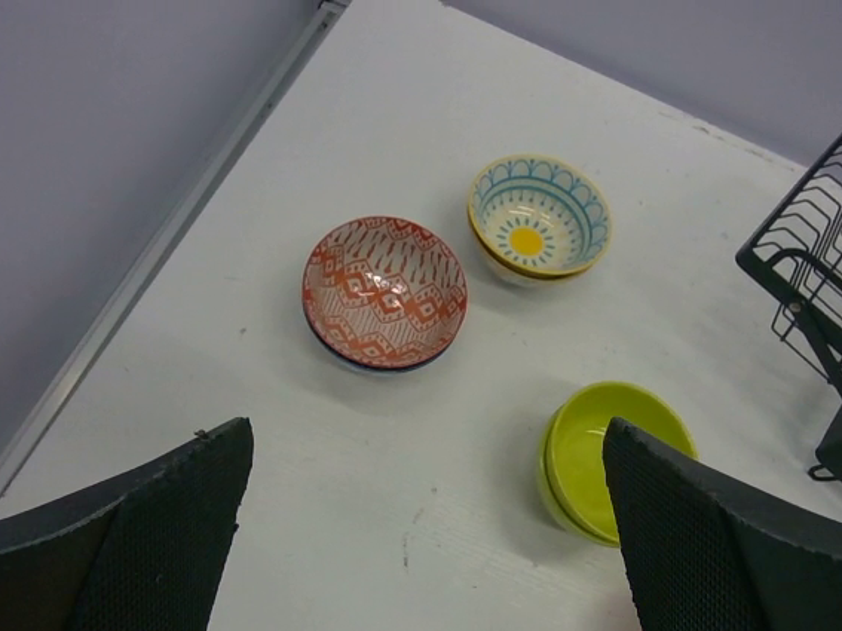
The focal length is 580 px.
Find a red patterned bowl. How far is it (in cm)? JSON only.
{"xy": [382, 281], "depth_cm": 46.4}
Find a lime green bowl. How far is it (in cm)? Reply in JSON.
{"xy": [578, 429], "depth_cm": 44.1}
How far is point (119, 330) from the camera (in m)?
0.435
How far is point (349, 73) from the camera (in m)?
0.594
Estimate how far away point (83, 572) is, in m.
0.080
